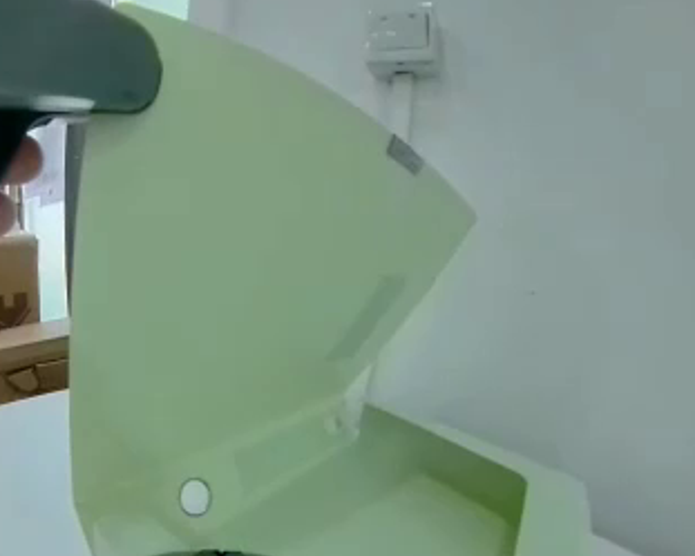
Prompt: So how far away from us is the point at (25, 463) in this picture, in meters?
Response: approximately 0.180 m

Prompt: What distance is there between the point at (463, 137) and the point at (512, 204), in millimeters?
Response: approximately 96 mm

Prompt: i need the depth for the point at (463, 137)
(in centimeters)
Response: approximately 43.5 cm

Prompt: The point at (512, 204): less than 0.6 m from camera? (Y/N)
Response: Y

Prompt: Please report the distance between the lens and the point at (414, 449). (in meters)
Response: approximately 0.333 m

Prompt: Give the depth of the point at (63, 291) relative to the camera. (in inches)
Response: approximately 48.3 in

